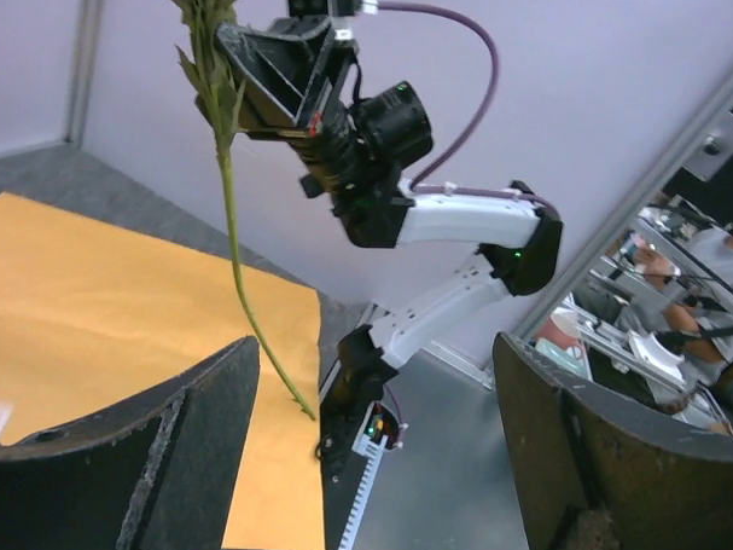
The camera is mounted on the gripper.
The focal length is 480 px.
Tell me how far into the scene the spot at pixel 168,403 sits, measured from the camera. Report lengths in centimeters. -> It's about 8.8 cm away.
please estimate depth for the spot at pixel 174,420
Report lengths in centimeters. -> Approximately 8.7 cm.
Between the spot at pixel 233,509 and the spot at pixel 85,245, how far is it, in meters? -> It's about 0.501 m.
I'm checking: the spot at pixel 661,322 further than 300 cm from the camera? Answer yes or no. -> no
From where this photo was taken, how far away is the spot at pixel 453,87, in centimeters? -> Approximately 77.8 cm.
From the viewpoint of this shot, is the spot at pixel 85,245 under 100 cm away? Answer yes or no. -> yes
